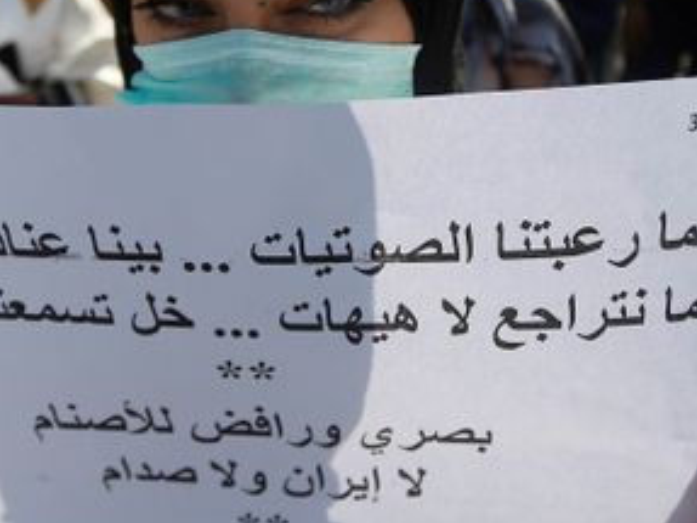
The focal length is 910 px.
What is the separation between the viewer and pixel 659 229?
0.68 meters

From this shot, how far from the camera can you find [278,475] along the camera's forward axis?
832 millimetres

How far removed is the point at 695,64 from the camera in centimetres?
378

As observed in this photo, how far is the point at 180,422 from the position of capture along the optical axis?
82 centimetres

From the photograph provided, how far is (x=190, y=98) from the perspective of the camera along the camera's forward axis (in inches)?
34.8

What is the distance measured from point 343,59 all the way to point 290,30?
6cm

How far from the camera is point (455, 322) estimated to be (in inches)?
29.1

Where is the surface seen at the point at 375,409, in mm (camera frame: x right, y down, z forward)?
(21, 124, 785)

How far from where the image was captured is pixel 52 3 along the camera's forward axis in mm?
2611

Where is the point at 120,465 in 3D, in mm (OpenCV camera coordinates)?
(-212, 186, 841)

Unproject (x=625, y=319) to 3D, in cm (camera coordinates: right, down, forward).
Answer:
(21, 4, 71)

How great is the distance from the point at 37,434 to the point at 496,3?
4.91 ft

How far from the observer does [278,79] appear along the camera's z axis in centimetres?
86

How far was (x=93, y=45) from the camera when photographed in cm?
253
